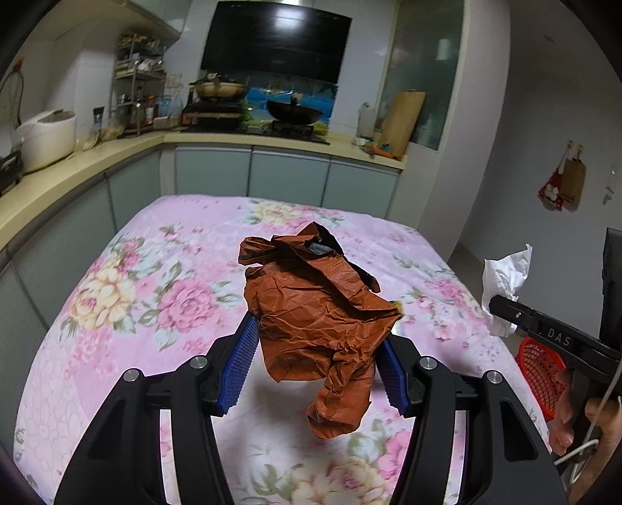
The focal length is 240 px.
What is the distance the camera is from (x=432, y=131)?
0.880m

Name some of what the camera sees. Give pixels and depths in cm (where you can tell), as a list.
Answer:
- red basket [540,369]
- tissue [505,280]: 16.9 cm
- crumpled brown paper bag [319,311]: 10.1 cm
- pink floral tablecloth [156,303]: 24.1 cm

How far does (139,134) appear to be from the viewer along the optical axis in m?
0.839

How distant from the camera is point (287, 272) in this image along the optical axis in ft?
0.371

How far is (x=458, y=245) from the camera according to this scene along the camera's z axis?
229.7cm

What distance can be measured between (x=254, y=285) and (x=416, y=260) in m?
0.414

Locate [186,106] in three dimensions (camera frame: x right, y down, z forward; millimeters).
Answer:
(-617, -756, 901)

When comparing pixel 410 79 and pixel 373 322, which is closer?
pixel 373 322

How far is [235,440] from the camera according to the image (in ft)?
0.478

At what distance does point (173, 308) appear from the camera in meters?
0.242

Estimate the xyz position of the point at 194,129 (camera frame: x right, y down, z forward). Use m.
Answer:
(-0.597, -0.667, 1.004)

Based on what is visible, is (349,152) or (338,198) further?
(338,198)

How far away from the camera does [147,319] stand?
0.722 ft

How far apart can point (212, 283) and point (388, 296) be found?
248mm

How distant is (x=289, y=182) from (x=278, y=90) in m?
0.750

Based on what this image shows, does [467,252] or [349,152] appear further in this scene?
[467,252]

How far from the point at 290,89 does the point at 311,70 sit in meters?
0.198

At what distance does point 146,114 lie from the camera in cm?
90.8
